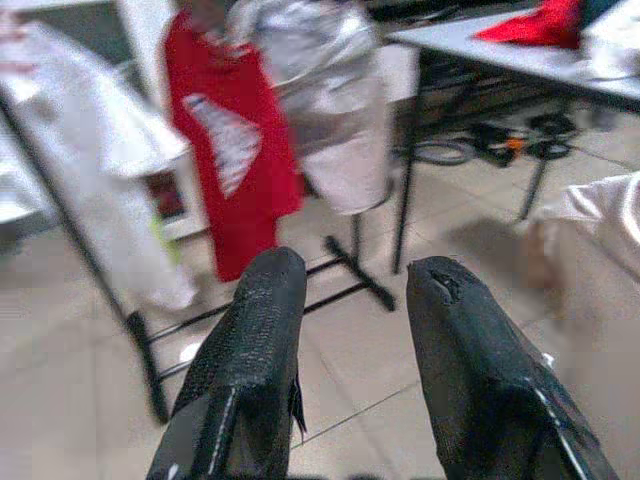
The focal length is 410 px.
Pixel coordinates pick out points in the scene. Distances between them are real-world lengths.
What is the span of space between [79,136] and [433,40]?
670mm

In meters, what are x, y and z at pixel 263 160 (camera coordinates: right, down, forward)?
(-0.116, -0.149, 0.785)

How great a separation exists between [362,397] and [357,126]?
604 mm

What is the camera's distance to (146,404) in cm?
95.0

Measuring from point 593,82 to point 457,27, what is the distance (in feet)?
1.357

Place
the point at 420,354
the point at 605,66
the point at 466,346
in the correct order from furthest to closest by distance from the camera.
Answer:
the point at 605,66 > the point at 420,354 > the point at 466,346

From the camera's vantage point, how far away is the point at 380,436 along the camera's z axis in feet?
2.833

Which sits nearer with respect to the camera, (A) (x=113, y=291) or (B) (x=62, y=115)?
(B) (x=62, y=115)

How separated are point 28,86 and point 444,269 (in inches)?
30.12

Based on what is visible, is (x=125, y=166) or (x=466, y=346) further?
(x=125, y=166)

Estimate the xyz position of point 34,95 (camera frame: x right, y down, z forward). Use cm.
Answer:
(-45.1, -22.2, 63.6)

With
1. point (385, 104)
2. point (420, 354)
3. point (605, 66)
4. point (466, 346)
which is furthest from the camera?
point (385, 104)

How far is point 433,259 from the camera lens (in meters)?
0.095

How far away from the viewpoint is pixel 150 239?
0.763m

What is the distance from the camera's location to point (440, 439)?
7.8cm

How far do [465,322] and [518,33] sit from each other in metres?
0.876

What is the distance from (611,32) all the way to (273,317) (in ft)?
2.381

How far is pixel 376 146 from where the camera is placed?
88.1 cm

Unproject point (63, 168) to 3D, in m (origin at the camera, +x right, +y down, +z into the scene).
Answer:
(-0.446, -0.120, 0.699)

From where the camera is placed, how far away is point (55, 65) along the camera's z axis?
0.597 meters

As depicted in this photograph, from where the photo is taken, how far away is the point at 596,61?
58.1 centimetres

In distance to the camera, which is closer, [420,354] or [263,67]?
[420,354]

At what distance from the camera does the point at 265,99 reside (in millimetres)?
717
